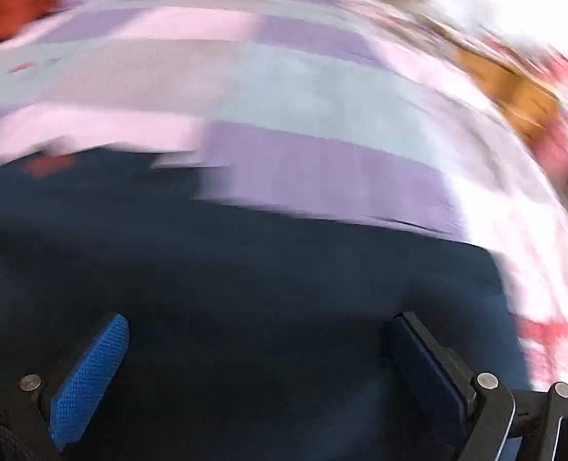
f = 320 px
Q: How far is point (326, 199) from where the picture was taken?
a) 502 mm
b) 308 mm
A: b)
Q: Find the depth of point (451, 164).
a) 764 mm
b) 402 mm
c) 1451 mm
d) 2759 mm
A: b)
Q: I need the actual distance from point (285, 120) to point (414, 66), not the on-screen one.
a) 519 mm
b) 333 mm
c) 808 mm
d) 1257 mm
A: a)
